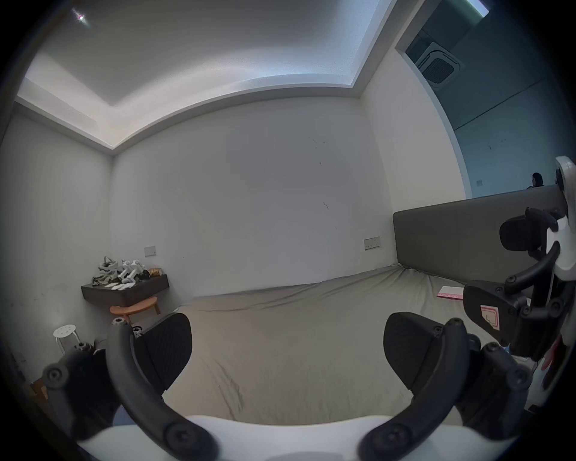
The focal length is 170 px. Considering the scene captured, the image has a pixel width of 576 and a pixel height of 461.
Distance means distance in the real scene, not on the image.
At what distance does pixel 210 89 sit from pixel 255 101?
0.54m

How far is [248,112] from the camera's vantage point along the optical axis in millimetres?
1438

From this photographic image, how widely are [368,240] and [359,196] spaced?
16.30 inches

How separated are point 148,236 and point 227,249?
3.063ft

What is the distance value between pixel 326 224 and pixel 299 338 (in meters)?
0.98

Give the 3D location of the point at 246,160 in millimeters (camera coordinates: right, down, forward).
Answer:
(-379, -645, 1433)

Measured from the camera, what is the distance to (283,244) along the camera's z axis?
4.714 feet

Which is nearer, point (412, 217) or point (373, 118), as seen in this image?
point (412, 217)

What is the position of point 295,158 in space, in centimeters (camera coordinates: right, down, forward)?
(7.0, -65.7, 144.5)

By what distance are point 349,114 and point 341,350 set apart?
2.00 metres

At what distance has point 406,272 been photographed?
1.16 m

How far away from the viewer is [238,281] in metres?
1.42

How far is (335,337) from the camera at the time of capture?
2.094 ft

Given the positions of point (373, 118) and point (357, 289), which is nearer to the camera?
point (357, 289)

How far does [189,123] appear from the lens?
1419 mm

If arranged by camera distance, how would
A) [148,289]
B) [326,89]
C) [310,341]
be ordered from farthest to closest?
[326,89]
[148,289]
[310,341]

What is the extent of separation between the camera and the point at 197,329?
2.634 ft

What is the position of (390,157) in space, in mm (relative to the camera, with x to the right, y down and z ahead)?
(956, -693, 1320)

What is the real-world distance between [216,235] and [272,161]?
829 mm

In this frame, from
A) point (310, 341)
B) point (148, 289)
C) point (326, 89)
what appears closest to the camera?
point (310, 341)

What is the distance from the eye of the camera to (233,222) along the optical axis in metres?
1.43

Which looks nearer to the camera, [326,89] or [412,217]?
[412,217]

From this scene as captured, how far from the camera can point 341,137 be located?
145.8 cm
